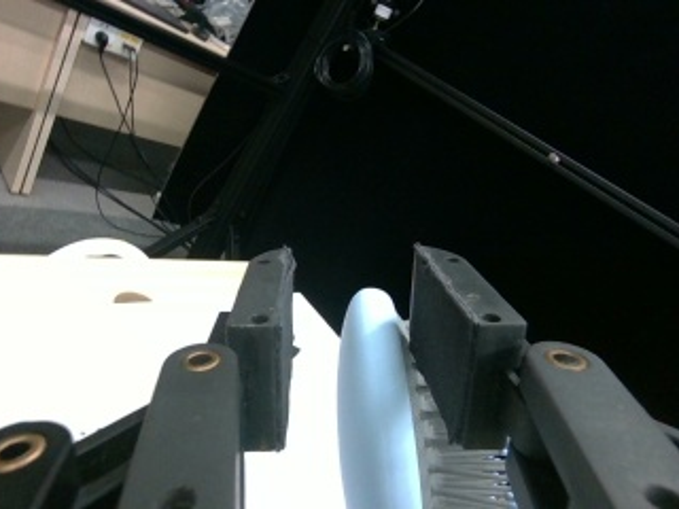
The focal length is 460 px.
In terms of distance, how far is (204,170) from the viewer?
1.494 meters

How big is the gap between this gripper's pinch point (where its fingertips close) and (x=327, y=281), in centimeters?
120.5

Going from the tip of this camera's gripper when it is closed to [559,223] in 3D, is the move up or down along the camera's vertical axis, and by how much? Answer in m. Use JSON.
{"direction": "up", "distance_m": 0.072}

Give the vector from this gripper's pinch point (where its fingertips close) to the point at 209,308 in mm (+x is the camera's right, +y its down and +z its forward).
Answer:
(-160, 58, 425)

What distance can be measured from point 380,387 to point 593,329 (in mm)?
989

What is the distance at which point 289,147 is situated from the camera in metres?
1.398

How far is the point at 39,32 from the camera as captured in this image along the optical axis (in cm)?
126.7

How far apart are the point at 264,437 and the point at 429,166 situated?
3.699 feet

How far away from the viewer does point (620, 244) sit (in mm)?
934

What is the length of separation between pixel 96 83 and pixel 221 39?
22.07 inches

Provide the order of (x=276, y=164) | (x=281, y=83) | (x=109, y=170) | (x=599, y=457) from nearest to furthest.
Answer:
(x=599, y=457), (x=281, y=83), (x=276, y=164), (x=109, y=170)

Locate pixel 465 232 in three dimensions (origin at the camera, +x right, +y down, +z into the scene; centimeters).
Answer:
(29.6, -5.3, 110.4)

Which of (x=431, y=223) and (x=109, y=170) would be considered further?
(x=109, y=170)

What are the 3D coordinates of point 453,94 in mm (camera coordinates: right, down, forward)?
(268, -381, 1105)

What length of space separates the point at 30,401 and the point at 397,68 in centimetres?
111.2

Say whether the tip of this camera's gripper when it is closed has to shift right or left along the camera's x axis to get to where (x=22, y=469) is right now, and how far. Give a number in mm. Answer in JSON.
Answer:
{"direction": "left", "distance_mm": 39}

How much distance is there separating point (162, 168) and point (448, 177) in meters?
1.354

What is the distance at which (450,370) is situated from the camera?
0.281 feet

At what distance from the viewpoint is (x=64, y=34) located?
1.279 metres

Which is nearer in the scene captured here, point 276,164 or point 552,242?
point 552,242

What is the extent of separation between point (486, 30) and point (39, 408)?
1.140m

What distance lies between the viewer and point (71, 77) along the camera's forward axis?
136.9 centimetres

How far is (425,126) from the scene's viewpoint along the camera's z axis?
1.161 m

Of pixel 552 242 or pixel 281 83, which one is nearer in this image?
pixel 552 242

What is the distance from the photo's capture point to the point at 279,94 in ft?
4.352

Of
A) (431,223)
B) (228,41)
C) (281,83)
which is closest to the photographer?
(431,223)

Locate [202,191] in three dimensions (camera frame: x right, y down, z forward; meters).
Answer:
(-0.463, -0.211, 1.525)
